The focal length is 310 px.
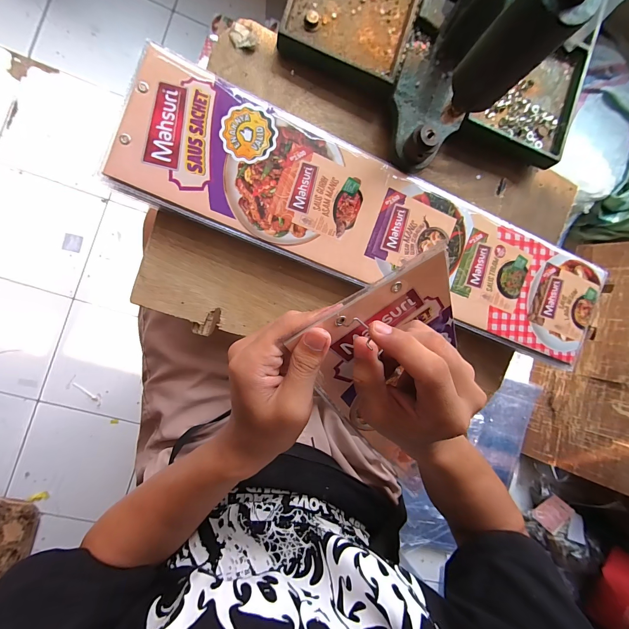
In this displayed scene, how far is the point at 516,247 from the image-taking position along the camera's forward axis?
375mm

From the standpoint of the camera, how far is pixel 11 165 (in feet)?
3.09

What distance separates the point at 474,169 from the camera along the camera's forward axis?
38.3 centimetres

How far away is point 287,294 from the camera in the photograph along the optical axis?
1.166 feet

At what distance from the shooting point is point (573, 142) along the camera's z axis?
0.92 meters

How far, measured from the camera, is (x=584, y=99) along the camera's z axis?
34.64 inches

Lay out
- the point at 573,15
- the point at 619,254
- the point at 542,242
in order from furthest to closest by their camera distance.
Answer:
the point at 619,254
the point at 542,242
the point at 573,15

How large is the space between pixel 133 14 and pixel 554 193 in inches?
54.24

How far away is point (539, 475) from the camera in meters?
1.20

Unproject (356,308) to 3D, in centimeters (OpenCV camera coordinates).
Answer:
(2.9, -0.4, 21.7)

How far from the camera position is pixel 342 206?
0.33 meters

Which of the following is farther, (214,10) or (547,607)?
(214,10)

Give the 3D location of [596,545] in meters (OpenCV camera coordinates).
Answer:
(1.076, 0.881, 1.179)

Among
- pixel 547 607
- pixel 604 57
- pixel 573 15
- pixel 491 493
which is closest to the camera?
pixel 573 15

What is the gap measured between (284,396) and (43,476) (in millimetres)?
1203

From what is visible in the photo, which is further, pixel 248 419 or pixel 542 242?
pixel 542 242

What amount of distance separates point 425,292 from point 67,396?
45.07 inches

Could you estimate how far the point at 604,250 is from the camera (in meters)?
1.10

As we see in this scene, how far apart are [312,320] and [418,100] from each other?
0.29 m

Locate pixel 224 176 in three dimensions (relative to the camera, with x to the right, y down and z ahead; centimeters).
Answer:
(-9.0, -13.7, 30.7)

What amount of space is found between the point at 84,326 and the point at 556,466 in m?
1.71

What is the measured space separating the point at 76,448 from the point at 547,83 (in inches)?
54.78

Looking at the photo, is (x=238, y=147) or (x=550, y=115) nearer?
(x=238, y=147)
